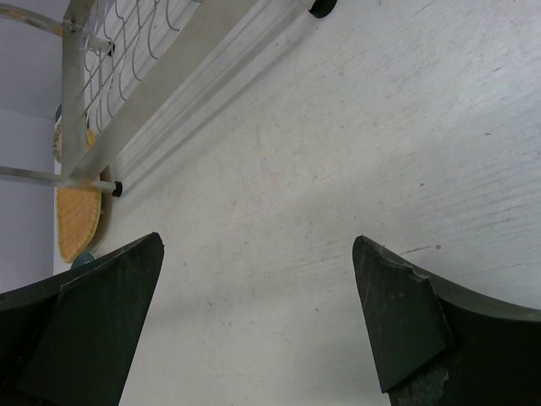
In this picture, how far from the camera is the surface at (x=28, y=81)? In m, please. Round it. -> Depth: 0.73 metres.
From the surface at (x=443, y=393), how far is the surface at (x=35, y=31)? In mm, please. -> About 830 millimetres, straight-line.
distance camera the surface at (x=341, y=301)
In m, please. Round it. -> 0.21 metres or so.
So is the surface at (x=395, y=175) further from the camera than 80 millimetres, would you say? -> Yes
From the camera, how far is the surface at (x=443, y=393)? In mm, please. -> That's 76 millimetres.
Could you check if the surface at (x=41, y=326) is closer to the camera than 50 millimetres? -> No
